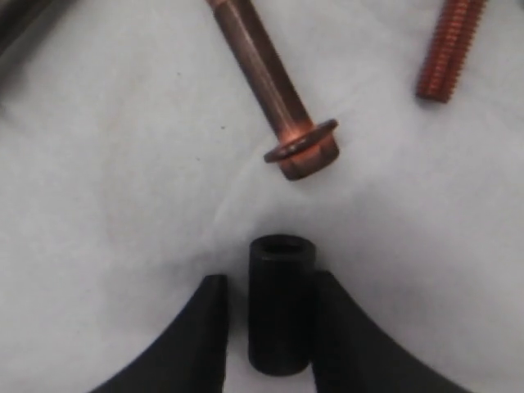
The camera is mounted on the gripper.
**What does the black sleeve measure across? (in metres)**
0.017

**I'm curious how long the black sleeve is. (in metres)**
0.036

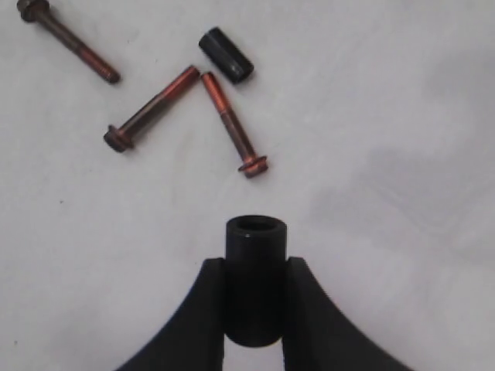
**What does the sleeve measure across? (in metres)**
0.017

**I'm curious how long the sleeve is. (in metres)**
0.039

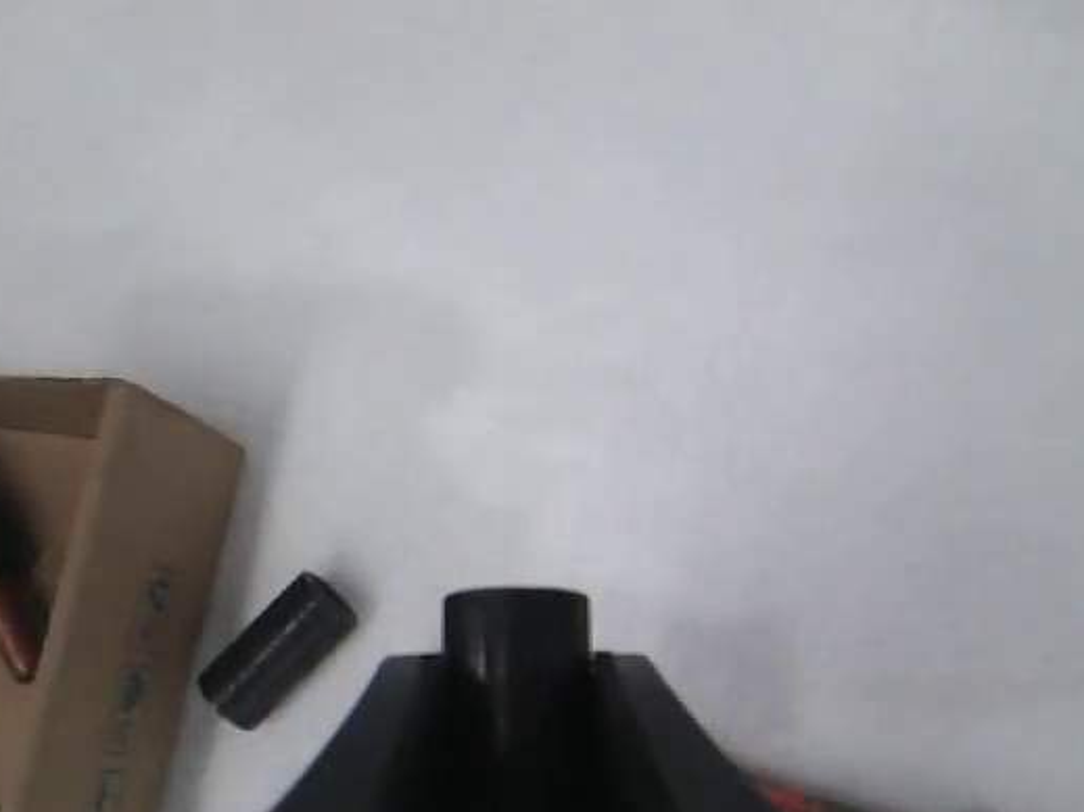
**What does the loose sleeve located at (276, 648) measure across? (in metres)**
0.018

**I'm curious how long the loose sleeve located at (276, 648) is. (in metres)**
0.037

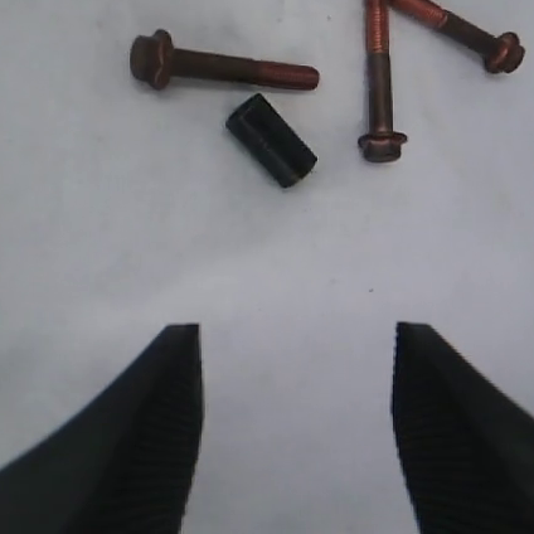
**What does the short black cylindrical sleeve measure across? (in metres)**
0.018

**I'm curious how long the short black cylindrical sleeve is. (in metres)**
0.036

